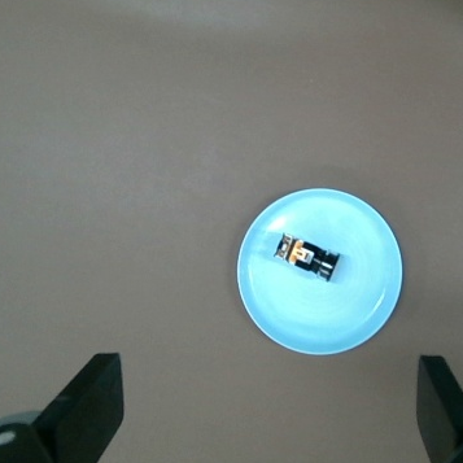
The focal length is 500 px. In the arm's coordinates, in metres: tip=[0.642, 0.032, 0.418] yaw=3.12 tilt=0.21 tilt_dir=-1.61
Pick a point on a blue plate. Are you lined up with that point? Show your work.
Blue plate: at (310, 314)
Going straight down, the gripper lands at: (293, 291)
Gap right in the picture: about 0.021 m
Gap up in the picture: about -0.027 m
Picture right, in the arm's axes = (cos(yaw), sin(yaw)) = (cos(3.12), sin(3.12)) = (-1.000, 0.022)
Picture up, in the arm's axes = (-sin(yaw), cos(yaw)) = (-0.022, -1.000)
Move = gap right * picture right + gap up * picture up = 0.021 * (-1.000, 0.022) + (-0.027) * (-0.022, -1.000) = (-0.020, 0.027) m
New position = tip + move = (0.642, 0.032) + (-0.020, 0.027) = (0.622, 0.059) m
Length of the move = sqrt((-0.020)^2 + 0.027^2) = 0.034 m
Lined up (within 0.02 m)? 0.034 >= 0.02, so no
